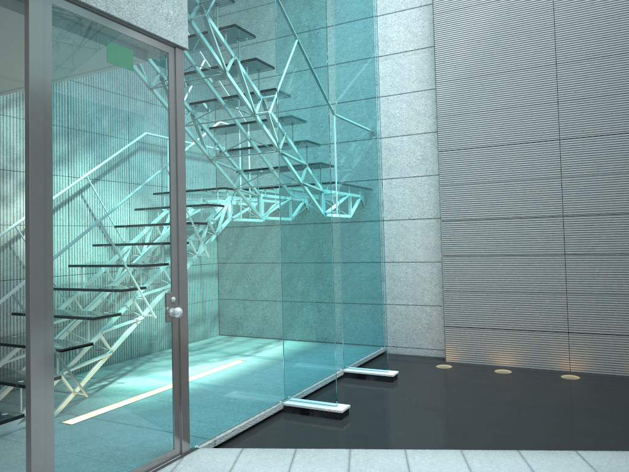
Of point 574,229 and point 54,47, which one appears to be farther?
point 574,229

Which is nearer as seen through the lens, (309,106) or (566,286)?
(309,106)

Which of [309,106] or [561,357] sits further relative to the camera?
[561,357]

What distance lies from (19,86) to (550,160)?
12.7 ft

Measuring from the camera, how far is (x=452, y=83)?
4827mm

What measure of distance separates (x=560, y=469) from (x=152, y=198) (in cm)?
222

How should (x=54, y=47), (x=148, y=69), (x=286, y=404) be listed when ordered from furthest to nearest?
(x=286, y=404) → (x=148, y=69) → (x=54, y=47)

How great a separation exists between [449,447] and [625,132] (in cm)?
285

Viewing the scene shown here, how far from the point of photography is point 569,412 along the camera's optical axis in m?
3.36

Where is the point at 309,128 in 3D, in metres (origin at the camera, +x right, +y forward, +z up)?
(-0.03, 3.54, 0.57)

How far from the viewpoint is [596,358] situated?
13.9ft

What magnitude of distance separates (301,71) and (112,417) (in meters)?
2.33

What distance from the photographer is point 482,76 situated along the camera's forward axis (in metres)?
4.71

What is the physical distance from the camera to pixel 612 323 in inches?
166

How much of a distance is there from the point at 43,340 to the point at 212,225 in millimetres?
1121

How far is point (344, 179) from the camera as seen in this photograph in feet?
14.6

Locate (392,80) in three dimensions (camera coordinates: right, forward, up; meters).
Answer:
(0.76, 5.28, 1.32)

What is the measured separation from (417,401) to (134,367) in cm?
202

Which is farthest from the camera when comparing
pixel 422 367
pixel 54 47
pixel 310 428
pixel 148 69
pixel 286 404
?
pixel 422 367

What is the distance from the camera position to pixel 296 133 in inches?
141

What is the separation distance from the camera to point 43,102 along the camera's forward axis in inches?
81.9

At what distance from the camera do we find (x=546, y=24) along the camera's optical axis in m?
4.48

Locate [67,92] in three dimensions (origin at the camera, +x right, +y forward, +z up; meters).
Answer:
(-0.99, 2.19, 0.50)
